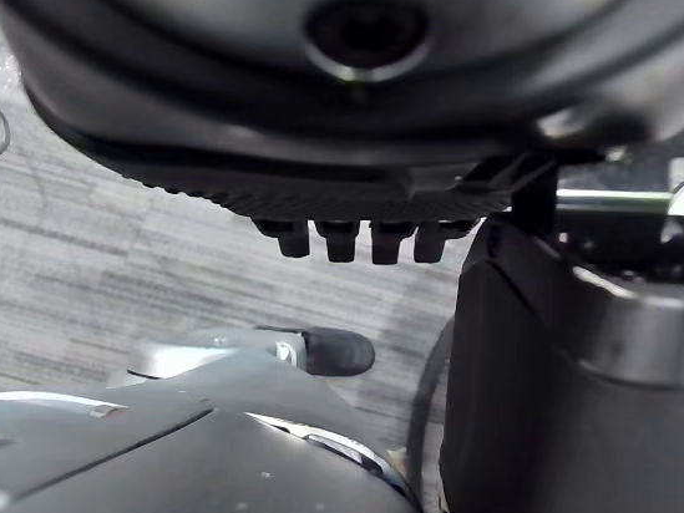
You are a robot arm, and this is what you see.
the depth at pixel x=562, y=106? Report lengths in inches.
1.8 in.
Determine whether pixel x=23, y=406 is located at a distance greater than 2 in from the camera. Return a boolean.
True
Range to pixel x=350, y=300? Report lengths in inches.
23.3 in.
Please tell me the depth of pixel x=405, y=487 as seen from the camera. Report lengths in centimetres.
10.0 cm.
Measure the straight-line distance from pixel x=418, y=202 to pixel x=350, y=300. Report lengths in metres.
0.527 m.
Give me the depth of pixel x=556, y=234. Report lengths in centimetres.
5.1 cm.
